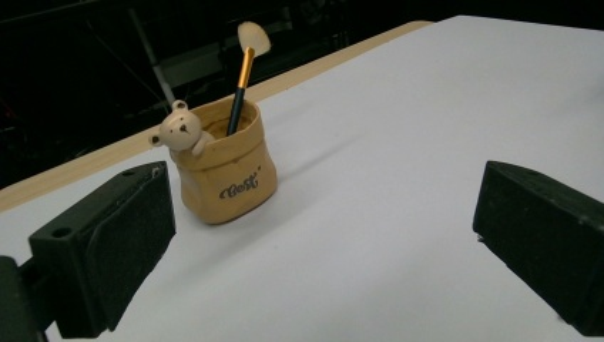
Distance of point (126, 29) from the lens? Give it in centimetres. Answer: approx. 149.9 centimeters
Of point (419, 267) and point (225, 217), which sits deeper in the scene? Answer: point (225, 217)
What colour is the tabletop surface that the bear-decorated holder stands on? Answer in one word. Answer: White
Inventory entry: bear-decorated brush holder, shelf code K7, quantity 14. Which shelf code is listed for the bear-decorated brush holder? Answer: The shelf code listed for the brush holder is K7.
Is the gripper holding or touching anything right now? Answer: No, the gripper's jaws are open and not holding anything.
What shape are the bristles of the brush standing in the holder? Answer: Flared, like a fan
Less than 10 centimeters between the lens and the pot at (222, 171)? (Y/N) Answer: N
